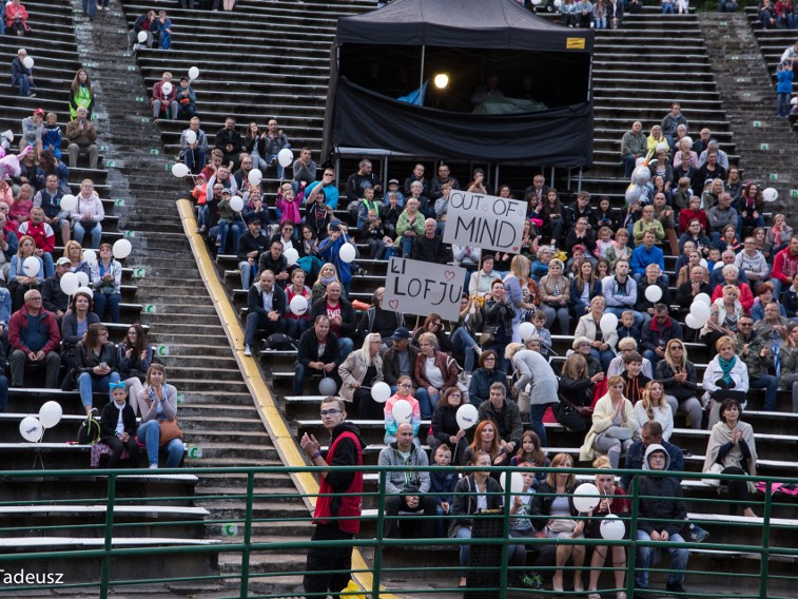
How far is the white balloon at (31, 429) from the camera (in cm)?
1480.5
